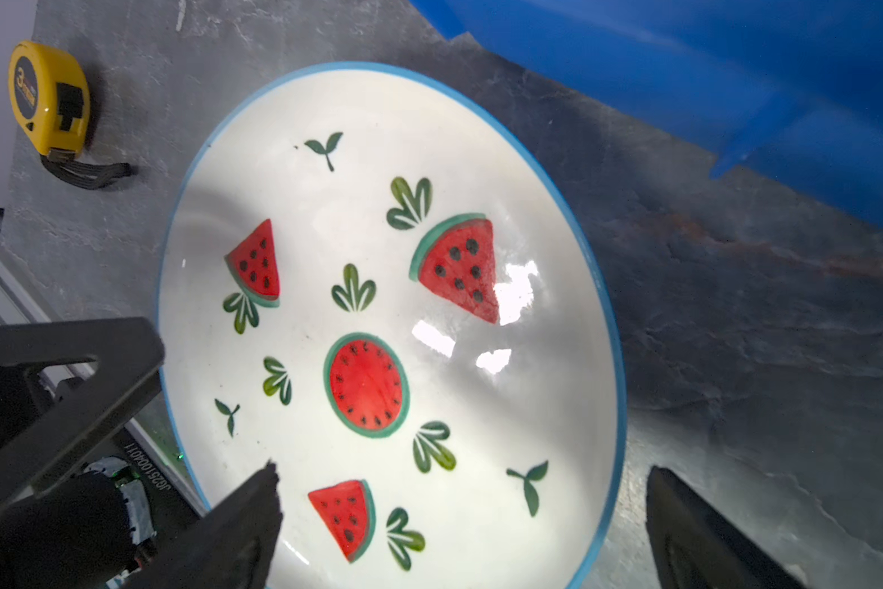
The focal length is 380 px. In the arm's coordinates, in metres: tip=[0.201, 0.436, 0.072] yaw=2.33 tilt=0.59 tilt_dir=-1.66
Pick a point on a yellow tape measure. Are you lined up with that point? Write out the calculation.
Yellow tape measure: pixel (49, 87)
Spot straight below the gripper: (504, 427)
Error right in the image ~ -0.286 m
Error up in the image ~ 0.153 m
Image right, in the arm's axes = (cos(yaw), sin(yaw)) = (cos(2.33), sin(2.33)) = (-0.688, 0.725)
Image up, in the arm's axes = (-sin(yaw), cos(yaw)) = (-0.725, -0.688)
Move = error right * image right + error up * image up = -0.286 * (-0.688, 0.725) + 0.153 * (-0.725, -0.688) = (0.086, -0.313) m
New position = tip + move = (0.201, 0.436) + (0.086, -0.313) = (0.287, 0.123) m
Length of the move = sqrt(0.086**2 + (-0.313)**2) = 0.325 m
Lined up (within 0.02 m)? 0.325 >= 0.02, so no
